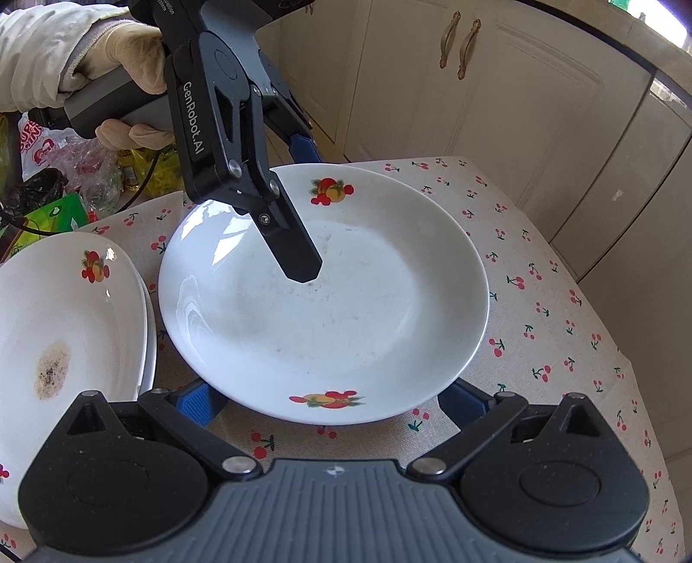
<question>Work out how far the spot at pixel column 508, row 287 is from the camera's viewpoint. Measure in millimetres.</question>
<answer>220</answer>
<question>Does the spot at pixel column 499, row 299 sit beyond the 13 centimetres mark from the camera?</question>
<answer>yes</answer>
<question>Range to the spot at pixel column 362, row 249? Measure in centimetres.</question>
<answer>21.5</answer>
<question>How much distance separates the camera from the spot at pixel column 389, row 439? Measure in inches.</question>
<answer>6.1</answer>
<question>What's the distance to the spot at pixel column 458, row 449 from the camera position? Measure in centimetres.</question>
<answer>6.1</answer>
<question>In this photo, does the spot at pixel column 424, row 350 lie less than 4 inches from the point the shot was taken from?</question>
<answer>no</answer>
